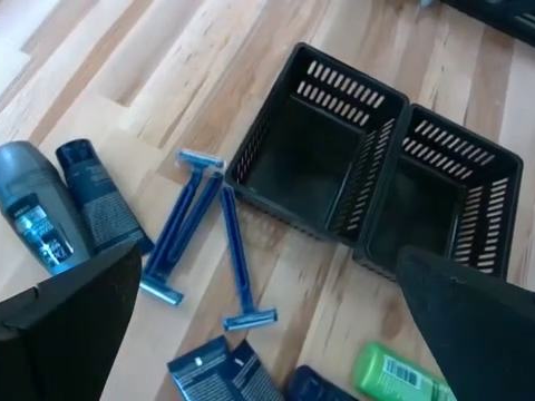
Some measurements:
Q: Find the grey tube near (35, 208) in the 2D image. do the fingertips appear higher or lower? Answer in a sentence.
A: The fingertips are lower in the 2D image.
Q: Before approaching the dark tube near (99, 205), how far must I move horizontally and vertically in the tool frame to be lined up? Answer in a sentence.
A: To line the gripper up with the dark tube near (99, 205) in its own frame, it should move 11.4 cm left and 3.9 cm down.
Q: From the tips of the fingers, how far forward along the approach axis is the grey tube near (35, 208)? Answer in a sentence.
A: Counting only the direction the gripper points, the grey tube near (35, 208) is ahead of the jaw tips by 13.1 cm.
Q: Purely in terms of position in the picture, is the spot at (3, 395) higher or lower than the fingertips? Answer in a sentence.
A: In the picture, the spot at (3, 395) appears lower than the fingertips.
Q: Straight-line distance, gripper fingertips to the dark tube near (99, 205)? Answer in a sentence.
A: From the fingertips, the distance to the dark tube near (99, 205) comes to 19.8 cm.
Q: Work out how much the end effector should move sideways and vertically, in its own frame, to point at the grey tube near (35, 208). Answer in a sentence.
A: To center the grey tube near (35, 208) on the tool axis, the gripper moves 14.8 cm left and 3.1 cm down.
